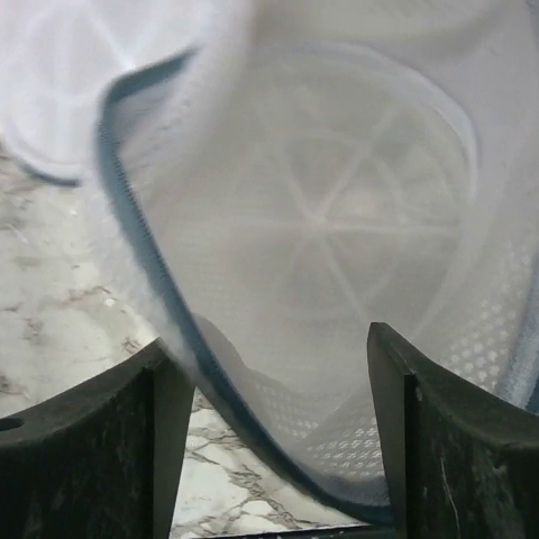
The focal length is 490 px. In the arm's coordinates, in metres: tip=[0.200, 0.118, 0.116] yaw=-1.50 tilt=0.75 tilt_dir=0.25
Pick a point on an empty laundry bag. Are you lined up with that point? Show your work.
Empty laundry bag: pixel (319, 225)
Going straight down, the gripper lands at: (320, 282)
Error right in the image ≈ -0.001 m
Error up in the image ≈ 0.028 m
Image right, in the arm's axes = (cos(yaw), sin(yaw)) = (cos(-1.50), sin(-1.50)) = (0.071, -0.997)
Image up, in the arm's axes = (-sin(yaw), cos(yaw)) = (0.997, 0.071)
Move = error right × image right + error up × image up = -0.001 × (0.071, -0.997) + 0.028 × (0.997, 0.071) = (0.028, 0.003) m
Target = tip + move = (0.200, 0.118) + (0.028, 0.003) = (0.228, 0.121) m
Distance to move = √(0.028² + 0.003²) = 0.028 m
Lined up (within 0.02 m)? 0.028 ≥ 0.02, so no
